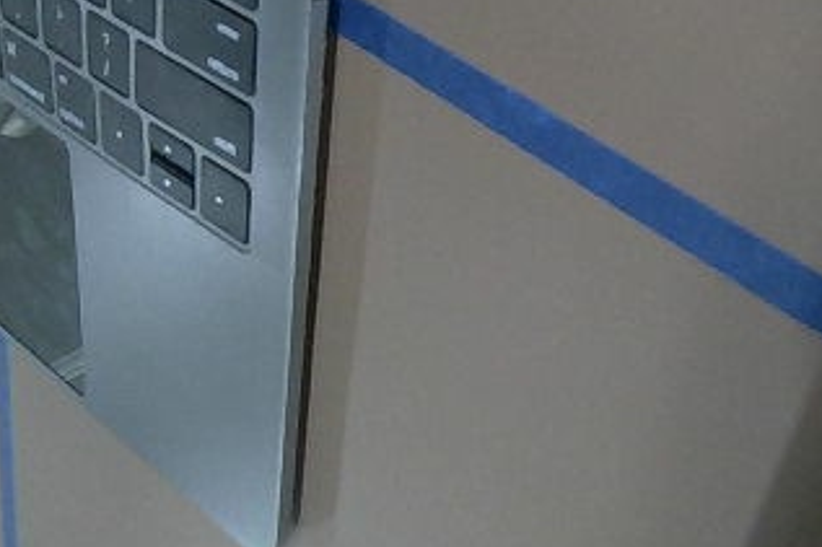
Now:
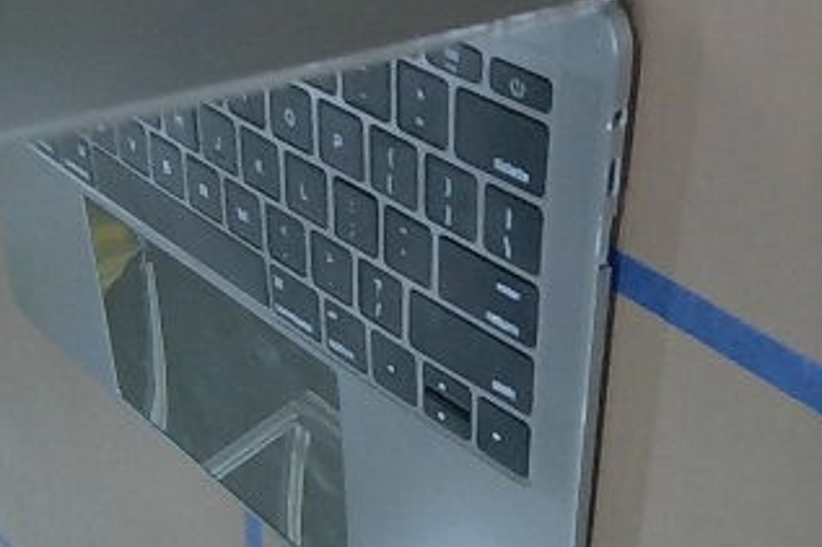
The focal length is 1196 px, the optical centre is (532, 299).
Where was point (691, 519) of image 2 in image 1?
[403, 279]
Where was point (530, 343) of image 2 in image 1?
[249, 89]
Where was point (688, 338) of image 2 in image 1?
[400, 75]
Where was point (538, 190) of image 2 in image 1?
out of view
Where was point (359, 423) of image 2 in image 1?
[89, 201]
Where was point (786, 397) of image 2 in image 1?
[489, 130]
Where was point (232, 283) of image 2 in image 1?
out of view
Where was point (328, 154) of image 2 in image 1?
out of view
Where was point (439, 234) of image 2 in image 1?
out of view
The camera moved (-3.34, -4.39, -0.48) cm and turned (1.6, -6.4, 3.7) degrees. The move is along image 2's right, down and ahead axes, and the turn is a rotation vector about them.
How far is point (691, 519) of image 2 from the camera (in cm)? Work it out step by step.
Same point in image 1: (403, 279)
Lens distortion: small
Without the rotation = (403, 279) rotated by (-1.6, 6.4, -3.7) degrees = (537, 316)
Shift in y = 316 − 519 = -203 px
Pixels from centre = 316 − 299 = 17 px
Depth = (focal length × move down − pixels from centre × move ahead) ÷ shift = (1196 × (-4.39) − 17 × (-0.48)) ÷ (-203) = (-5250.44 − (-8.16)) ÷ (-203) = -5242.28 ÷ (-203) = 25.8 cm
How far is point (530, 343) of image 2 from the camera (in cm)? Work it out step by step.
Same point in image 1: (249, 89)
Lens distortion: small
Without the rotation = (249, 89) rotated by (-1.6, 6.4, -3.7) degrees = (376, 141)
Shift in y = 141 − 343 = -202 px
Pixels from centre = 141 − 299 = -158 px
Depth = (focal length × move down − pixels from centre × move ahead) ÷ shift = (1196 × (-4.39) − (-158) × (-0.48)) ÷ (-202) = (-5250.44 − 75.84) ÷ (-202) = -5326.28 ÷ (-202) = 26.4 cm
